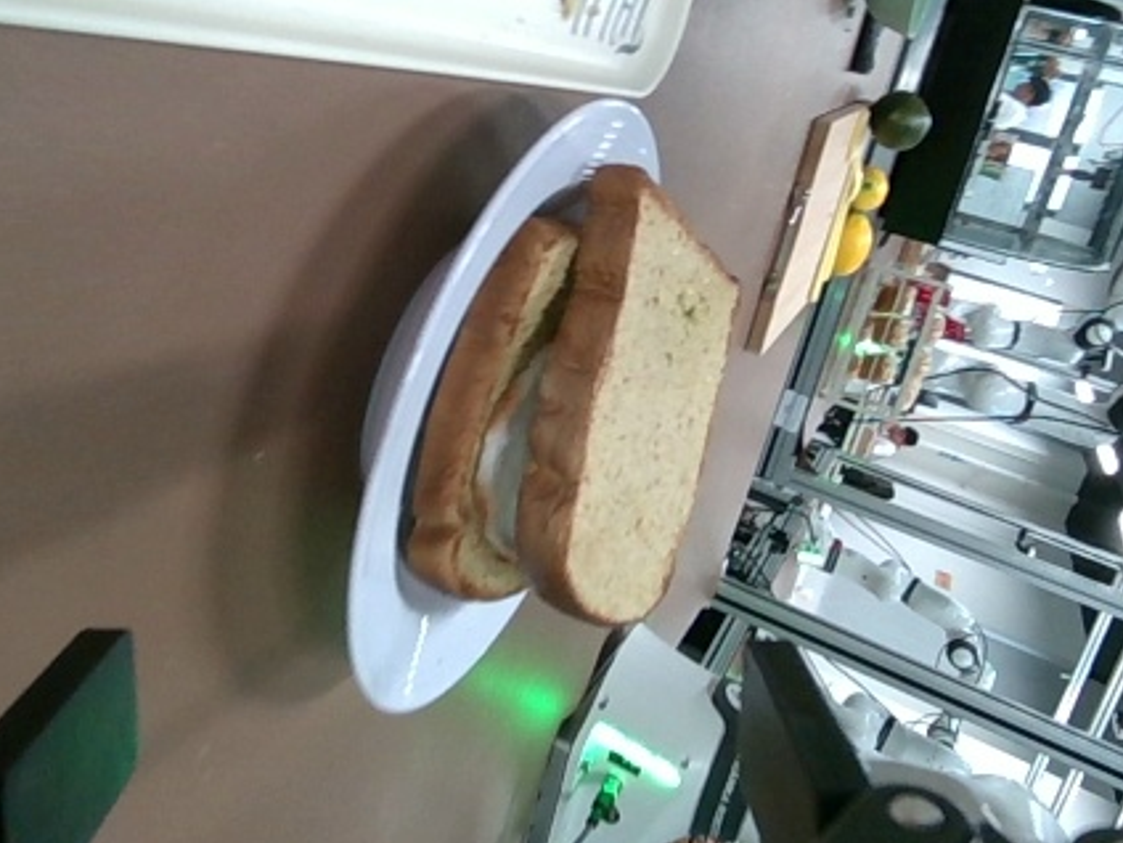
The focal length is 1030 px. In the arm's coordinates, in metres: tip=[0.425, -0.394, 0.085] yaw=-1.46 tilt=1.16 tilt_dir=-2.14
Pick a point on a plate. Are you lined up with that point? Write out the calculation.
Plate: pixel (419, 637)
Spot straight below the gripper: (27, 479)
Error right in the picture ≈ 0.086 m
Error up in the picture ≈ -0.157 m
Picture right, in the arm's axes = (cos(yaw), sin(yaw)) = (cos(-1.46), sin(-1.46)) = (0.111, -0.994)
Picture up, in the arm's axes = (-sin(yaw), cos(yaw)) = (0.994, 0.111)
Move = error right × picture right + error up × picture up = 0.086 × (0.111, -0.994) + (-0.157) × (0.994, 0.111) = (-0.147, -0.103) m
New position = tip + move = (0.425, -0.394) + (-0.147, -0.103) = (0.278, -0.497) m
Distance to move = √((-0.147)² + (-0.103)²) = 0.179 m
Lined up (within 0.02 m)? 0.179 ≥ 0.02, so no
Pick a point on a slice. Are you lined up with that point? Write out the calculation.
Slice: pixel (631, 385)
Spot straight below the gripper: (27, 479)
Error right in the picture ≈ 0.165 m
Error up in the picture ≈ -0.089 m (measured parallel to the ground, though from here the point appears above the landing spot)
Picture right, in the arm's axes = (cos(yaw), sin(yaw)) = (cos(-1.46), sin(-1.46)) = (0.111, -0.994)
Picture up, in the arm's axes = (-sin(yaw), cos(yaw)) = (0.994, 0.111)
Move = error right × picture right + error up × picture up = 0.165 × (0.111, -0.994) + (-0.089) × (0.994, 0.111) = (-0.070, -0.174) m
New position = tip + move = (0.425, -0.394) + (-0.070, -0.174) = (0.355, -0.568) m
Distance to move = √((-0.070)² + (-0.174)²) = 0.188 m
Lined up (within 0.02 m)? 0.188 ≥ 0.02, so no
